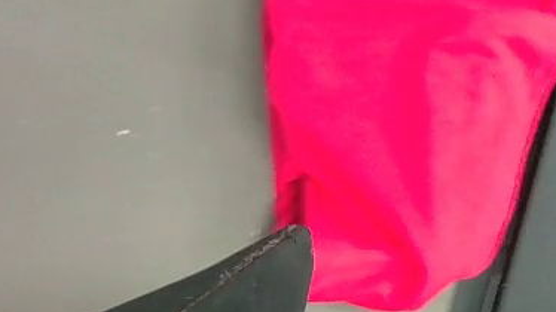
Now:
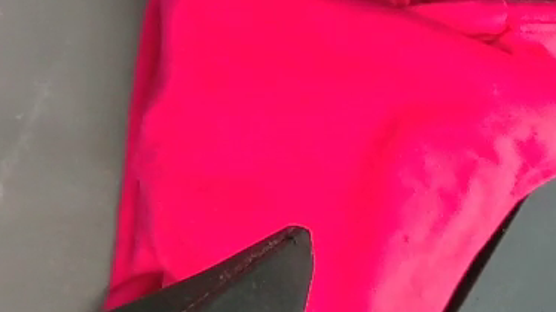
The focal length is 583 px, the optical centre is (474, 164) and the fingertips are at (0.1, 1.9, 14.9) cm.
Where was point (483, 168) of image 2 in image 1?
[490, 65]
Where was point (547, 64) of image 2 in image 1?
out of view
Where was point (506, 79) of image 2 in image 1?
[488, 2]
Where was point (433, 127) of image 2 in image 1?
[442, 41]
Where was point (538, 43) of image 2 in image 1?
out of view
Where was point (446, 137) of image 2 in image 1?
[453, 47]
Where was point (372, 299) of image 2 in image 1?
[433, 169]
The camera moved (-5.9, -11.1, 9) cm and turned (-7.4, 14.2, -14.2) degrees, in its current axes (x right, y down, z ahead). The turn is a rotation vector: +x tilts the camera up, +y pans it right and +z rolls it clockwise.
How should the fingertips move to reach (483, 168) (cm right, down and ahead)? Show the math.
In image 1: (490, 65)
Lens distortion: small
Without the rotation = (490, 65) rotated by (7.4, -14.2, 14.2) degrees = (378, -28)
Disparity in y = -28 - 168 = -196 px
Pixels from centre = -28 - 164 = -192 px
Depth = (focal length × move down - pixels from centre × move ahead) / disparity = (583 × (-11.1) - (-192) × 9) / (-196) = (-6471.3 - (-1728)) / (-196) = -4743.3 / (-196) = 24.2 cm
Right of the camera = (x - centre x) × depth / focal length = (483 - 474) × 24.2 / 583 = 0.4 cm
Down from the camera = (y - centre y) × depth / focal length = (168 - 164) × 24.2 / 583 = 0.2 cm
From the fingertips = (right, down, depth) - fingertips = (0.4, 0.2, 24.2) - (0.1, 1.9, 14.9) = (0.3, -1.7, 9.3) cm
Is that point where the fingertips would close? no
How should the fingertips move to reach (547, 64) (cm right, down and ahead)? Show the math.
In image 1: out of view, so can't triangulate
Depth ≈ 25.4 cm
Right of the camera = (x - centre x) × depth / focal length = (547 - 474) × 25.4 / 583 = 3.2 cm
Down from the camera = (y - centre y) × depth / focal length = (64 - 164) × 25.4 / 583 = -4.4 cm
From the fingertips = (right, down, depth) - fingertips = (3.2, -4.4, 25.4) - (0.1, 1.9, 14.9) = (3.1, -6.3, 10.5) cm
Is that point where the fingertips would close? no
